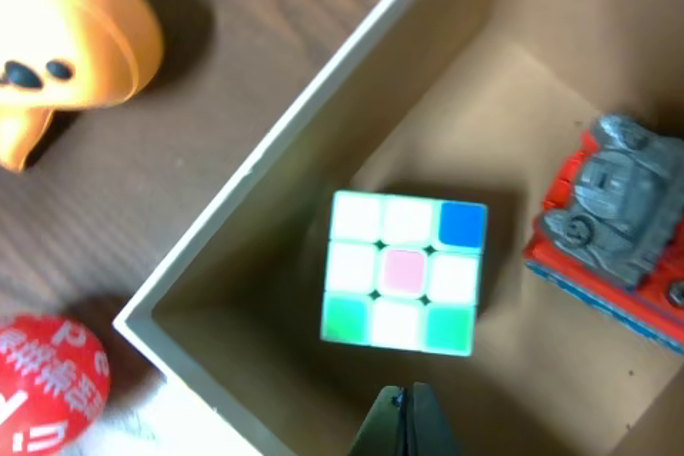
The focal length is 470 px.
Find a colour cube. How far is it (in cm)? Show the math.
Position in the image: (404, 248)
Edge pixels: (396, 348), (411, 197)
Size in pixels = sqrt((411 - 396)^2 + (348 - 197)^2) = 152 px
Actual size ≈ 5.6 cm
Depth = focal length * actual size / size in pixels = 470 * 5.6 / 152 = 17.3 cm
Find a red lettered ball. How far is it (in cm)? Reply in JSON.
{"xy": [27, 360], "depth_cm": 18.2}
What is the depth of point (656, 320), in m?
0.182
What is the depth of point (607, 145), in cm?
16.8
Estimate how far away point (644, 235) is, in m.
0.160
